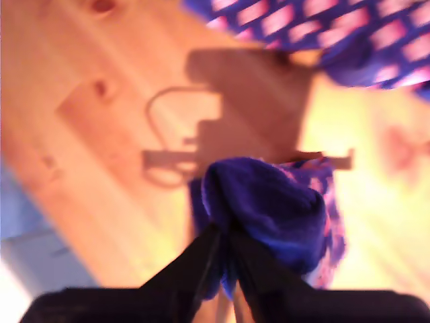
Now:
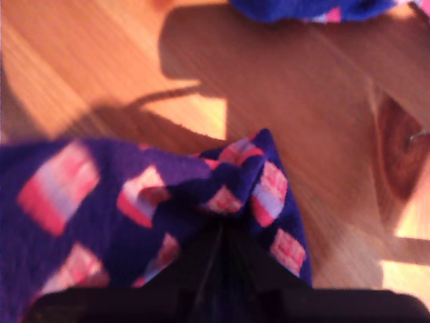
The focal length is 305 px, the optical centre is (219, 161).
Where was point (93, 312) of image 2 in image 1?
on the gripper
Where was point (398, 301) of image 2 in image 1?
on the gripper
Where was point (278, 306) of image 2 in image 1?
on the gripper
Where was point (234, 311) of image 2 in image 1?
on the gripper
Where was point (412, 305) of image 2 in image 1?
on the gripper
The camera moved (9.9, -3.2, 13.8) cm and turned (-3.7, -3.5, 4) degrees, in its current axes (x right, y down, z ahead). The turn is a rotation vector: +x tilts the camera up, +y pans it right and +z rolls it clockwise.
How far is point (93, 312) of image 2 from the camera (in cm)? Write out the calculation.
In image 1: it moves with the camera, so can't triangulate
Depth by eye ~ 5.3 cm
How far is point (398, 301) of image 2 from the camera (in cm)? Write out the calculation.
In image 1: it moves with the camera, so can't triangulate
Depth by eye ~ 5.4 cm
